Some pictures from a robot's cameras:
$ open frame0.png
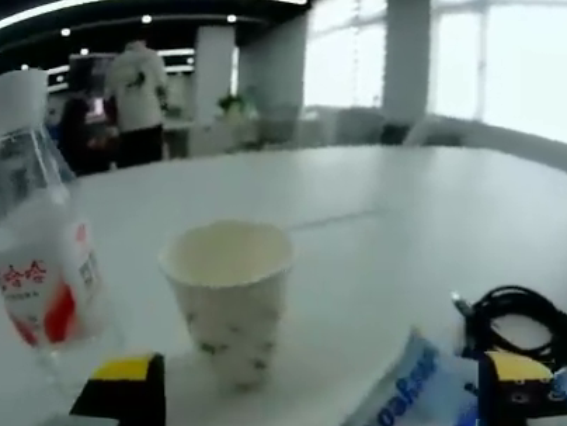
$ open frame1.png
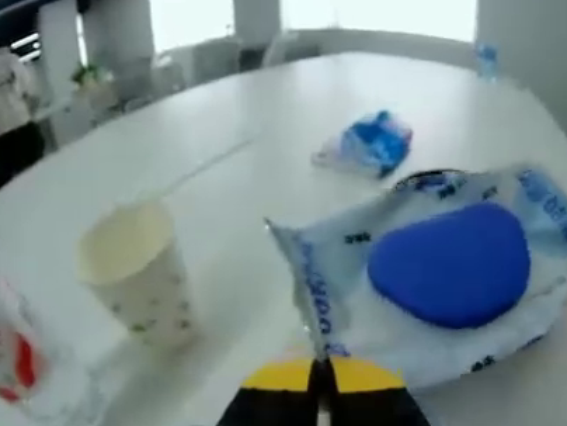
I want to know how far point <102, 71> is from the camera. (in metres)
The z-distance from the camera to point <102, 71> is 2.46 m.
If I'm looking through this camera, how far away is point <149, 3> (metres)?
The z-distance from the camera to point <149, 3> is 3.24 m.
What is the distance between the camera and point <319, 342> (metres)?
Point <319, 342> is at a depth of 0.12 m.
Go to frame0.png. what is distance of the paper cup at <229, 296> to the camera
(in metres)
Looking through the camera, the paper cup at <229, 296> is about 0.12 m away.
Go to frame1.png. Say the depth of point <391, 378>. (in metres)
Seen from the camera, point <391, 378> lies at a depth of 0.08 m.
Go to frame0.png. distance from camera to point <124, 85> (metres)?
Looking through the camera, point <124, 85> is about 1.99 m away.
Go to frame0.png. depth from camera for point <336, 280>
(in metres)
Measured from the camera, point <336, 280> is 0.26 m away.
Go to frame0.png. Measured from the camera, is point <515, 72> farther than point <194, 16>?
No.
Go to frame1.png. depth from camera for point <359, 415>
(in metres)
Seen from the camera, point <359, 415> lies at a depth of 0.07 m.
